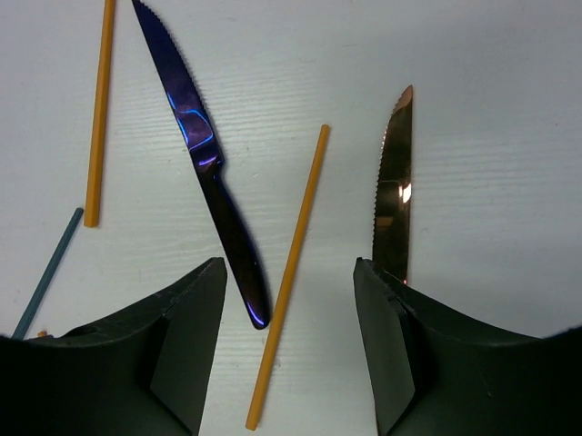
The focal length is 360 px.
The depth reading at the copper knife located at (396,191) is 19.3 cm.
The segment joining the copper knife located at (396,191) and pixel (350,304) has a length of 6.9 cm.
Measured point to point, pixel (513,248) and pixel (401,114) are 9.1 cm apart.
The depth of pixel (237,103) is 21.0 cm.
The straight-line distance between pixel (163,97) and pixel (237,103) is 4.9 cm.
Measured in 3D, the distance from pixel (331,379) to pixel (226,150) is 14.8 cm.
